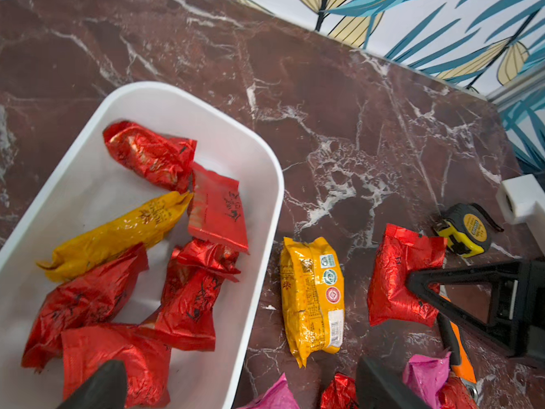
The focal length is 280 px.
Should a centred tool travel towards or away from the left side of the frame to grab the yellow tape measure?
away from
If you kept only the pixel columns with index above width / 2, would the yellow tape measure still be visible?
yes
